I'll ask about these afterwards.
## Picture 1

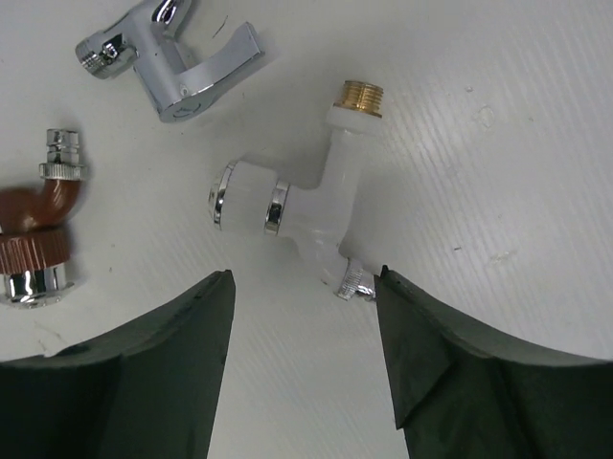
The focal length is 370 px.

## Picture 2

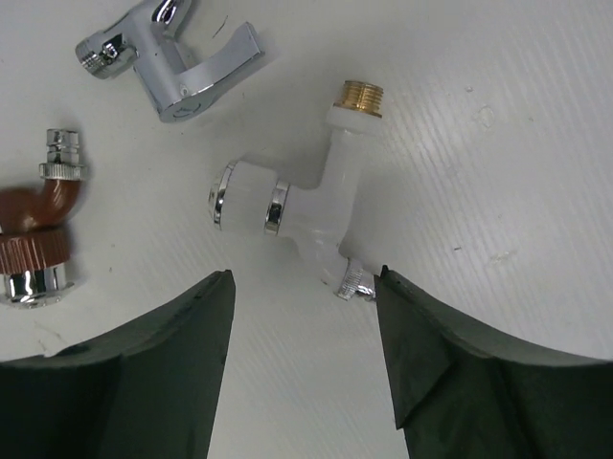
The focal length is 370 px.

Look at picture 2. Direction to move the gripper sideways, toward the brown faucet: left.
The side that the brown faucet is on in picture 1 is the left.
